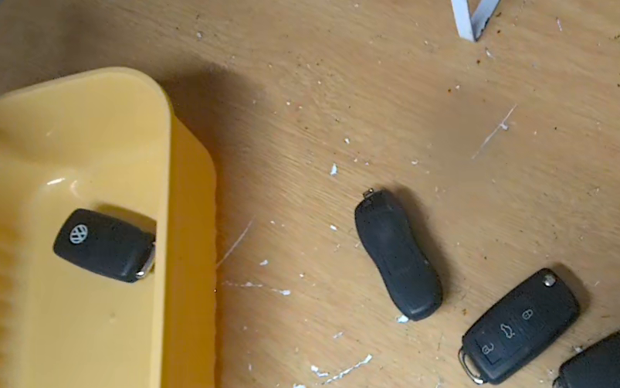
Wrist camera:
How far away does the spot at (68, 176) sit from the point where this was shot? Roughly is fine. The depth of the spot at (68, 176) is 45 cm.
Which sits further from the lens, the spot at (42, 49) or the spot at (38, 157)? Comparing the spot at (38, 157) with the spot at (42, 49), the object at greater depth is the spot at (42, 49).
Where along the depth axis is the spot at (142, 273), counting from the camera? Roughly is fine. The distance between the lens and the spot at (142, 273) is 38 cm.
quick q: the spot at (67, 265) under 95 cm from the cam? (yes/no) Yes
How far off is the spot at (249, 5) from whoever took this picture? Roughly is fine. The depth at the spot at (249, 5) is 45 cm.
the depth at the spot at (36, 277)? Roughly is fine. The spot at (36, 277) appears at a camera distance of 42 cm.
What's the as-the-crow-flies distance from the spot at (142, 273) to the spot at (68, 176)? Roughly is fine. Measured in 3D, the distance from the spot at (142, 273) to the spot at (68, 176) is 11 cm.
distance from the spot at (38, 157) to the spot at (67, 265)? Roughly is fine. The segment joining the spot at (38, 157) and the spot at (67, 265) has a length of 7 cm.
